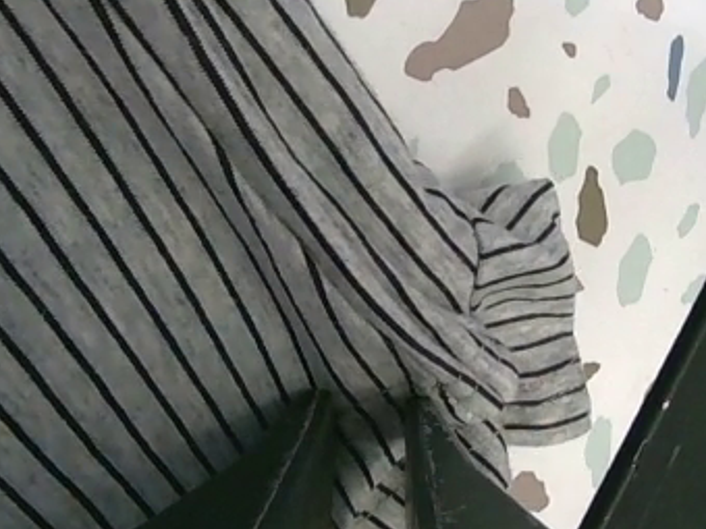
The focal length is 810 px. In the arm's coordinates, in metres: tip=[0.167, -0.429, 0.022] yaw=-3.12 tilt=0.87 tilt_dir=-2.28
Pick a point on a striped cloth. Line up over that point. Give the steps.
Striped cloth: at (77, 198)
Spot straight below the gripper: (359, 408)
Error right in the picture ~ -0.045 m
Error up in the picture ~ 0.041 m
Picture right, in the arm's axes = (cos(yaw), sin(yaw)) = (cos(-3.12), sin(-3.12)) = (-1.000, -0.022)
Picture up, in the arm's axes = (-sin(yaw), cos(yaw)) = (0.022, -1.000)
Move = error right * picture right + error up * picture up = -0.045 * (-1.000, -0.022) + 0.041 * (0.022, -1.000) = (0.046, -0.040) m
Target = tip + move = (0.167, -0.429) + (0.046, -0.040) = (0.213, -0.469) m
Length of the move = sqrt(0.046**2 + (-0.040)**2) = 0.061 m
Already lined up (within 0.02 m)? 0.061 >= 0.02, so no
